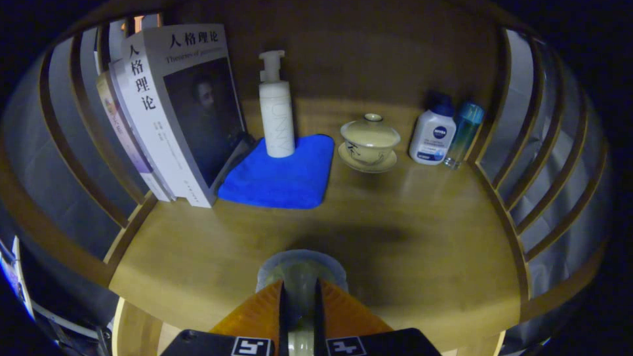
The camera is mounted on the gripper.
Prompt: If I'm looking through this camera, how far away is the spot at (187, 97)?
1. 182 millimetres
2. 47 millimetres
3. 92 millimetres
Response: 1

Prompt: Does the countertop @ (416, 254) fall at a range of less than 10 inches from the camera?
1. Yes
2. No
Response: 1

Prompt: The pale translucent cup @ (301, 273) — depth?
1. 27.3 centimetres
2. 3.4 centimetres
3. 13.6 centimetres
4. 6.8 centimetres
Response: 3

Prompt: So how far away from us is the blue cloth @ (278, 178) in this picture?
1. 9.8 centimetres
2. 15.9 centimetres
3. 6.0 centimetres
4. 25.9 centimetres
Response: 4

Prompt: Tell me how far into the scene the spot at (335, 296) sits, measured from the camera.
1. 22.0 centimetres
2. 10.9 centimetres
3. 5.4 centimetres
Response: 2

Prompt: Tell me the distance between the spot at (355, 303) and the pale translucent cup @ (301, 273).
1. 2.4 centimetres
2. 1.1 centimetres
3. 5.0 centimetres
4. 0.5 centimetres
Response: 3

